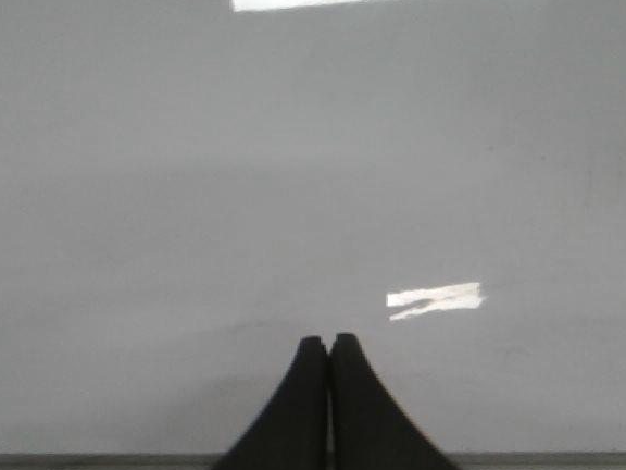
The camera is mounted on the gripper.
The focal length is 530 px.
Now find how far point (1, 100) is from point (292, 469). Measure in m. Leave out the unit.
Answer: 0.140
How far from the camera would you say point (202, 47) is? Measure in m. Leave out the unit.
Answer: 0.151
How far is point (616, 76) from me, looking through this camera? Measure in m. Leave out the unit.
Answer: 0.146
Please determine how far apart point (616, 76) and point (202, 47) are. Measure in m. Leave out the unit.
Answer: 0.116
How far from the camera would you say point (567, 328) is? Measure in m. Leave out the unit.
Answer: 0.145
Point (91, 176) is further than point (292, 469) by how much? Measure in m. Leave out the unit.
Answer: 0.087
